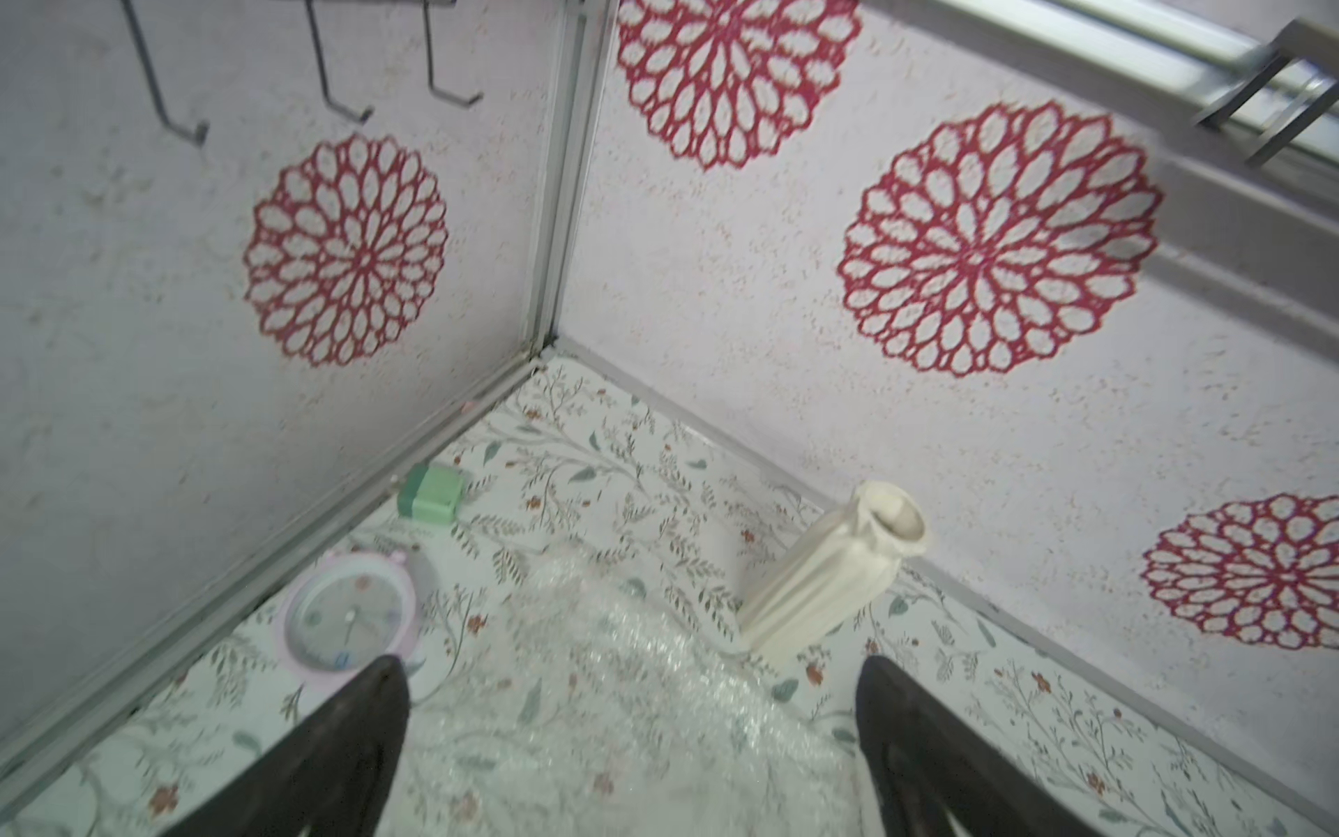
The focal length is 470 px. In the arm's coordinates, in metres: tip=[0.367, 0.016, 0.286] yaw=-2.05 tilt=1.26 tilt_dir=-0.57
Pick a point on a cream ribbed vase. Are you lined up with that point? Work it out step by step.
Cream ribbed vase: pixel (839, 568)
Where the gripper would land if lowered straight down: (514, 830)
Offset right in the image ≈ 0.176 m
Offset up in the image ≈ 0.117 m
Image right, in the arm's axes = (cos(yaw), sin(yaw)) = (cos(-2.05), sin(-2.05)) = (-0.461, -0.887)
Image up, in the arm's axes = (-sin(yaw), cos(yaw)) = (0.887, -0.461)
Move = offset right × image right + offset up × image up = 0.176 × (-0.461, -0.887) + 0.117 × (0.887, -0.461) = (0.023, -0.210) m
Goal = tip + move = (0.367, 0.016) + (0.023, -0.210) = (0.390, -0.194) m
Distance to move = √(0.023² + (-0.210)²) = 0.211 m
Lined up (within 0.02 m)? 0.211 ≥ 0.02, so no
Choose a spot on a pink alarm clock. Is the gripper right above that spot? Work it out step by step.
Pink alarm clock: pixel (346, 620)
Where the gripper would land if lowered straight down: (514, 830)
Offset right in the image ≈ -0.132 m
Offset up in the image ≈ 0.098 m
Image right, in the arm's axes = (cos(yaw), sin(yaw)) = (cos(-2.05), sin(-2.05)) = (-0.461, -0.887)
Image up, in the arm's axes = (-sin(yaw), cos(yaw)) = (0.887, -0.461)
Move = offset right × image right + offset up × image up = -0.132 × (-0.461, -0.887) + 0.098 × (0.887, -0.461) = (0.148, 0.072) m
Goal = tip + move = (0.367, 0.016) + (0.148, 0.072) = (0.515, 0.088) m
Distance to move = √(0.148² + 0.072²) = 0.165 m
Lined up (within 0.02 m)? 0.165 ≥ 0.02, so no
